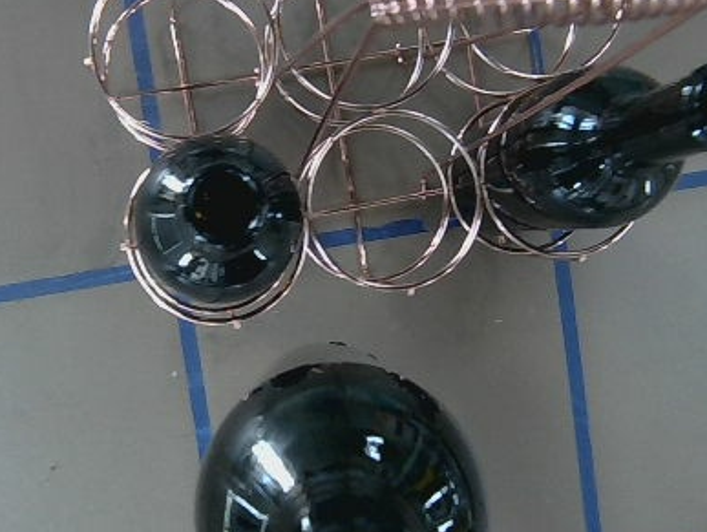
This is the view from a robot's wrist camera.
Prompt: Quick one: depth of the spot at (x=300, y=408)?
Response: Roughly 206 mm

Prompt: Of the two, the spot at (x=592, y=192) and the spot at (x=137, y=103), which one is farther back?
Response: The spot at (x=137, y=103)

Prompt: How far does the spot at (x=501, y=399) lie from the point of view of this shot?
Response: Roughly 542 mm

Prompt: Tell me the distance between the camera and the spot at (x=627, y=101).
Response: Roughly 351 mm

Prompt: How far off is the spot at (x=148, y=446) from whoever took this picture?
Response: Roughly 507 mm

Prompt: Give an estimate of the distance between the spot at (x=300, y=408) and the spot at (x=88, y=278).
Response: Roughly 325 mm

